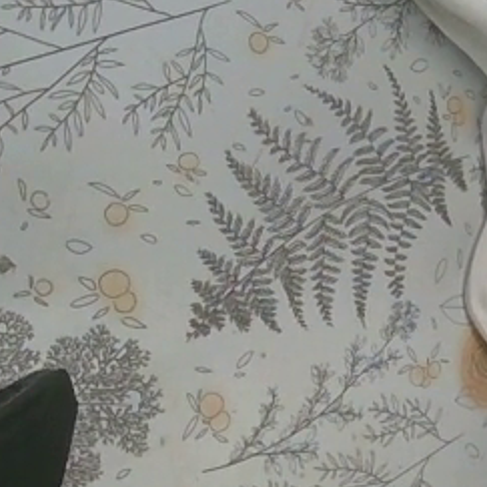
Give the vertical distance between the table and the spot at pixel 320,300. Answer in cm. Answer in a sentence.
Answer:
The spot at pixel 320,300 is 0.0 cm above the table.
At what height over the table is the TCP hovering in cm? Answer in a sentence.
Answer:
The fingertips are 13.9 cm off the table.
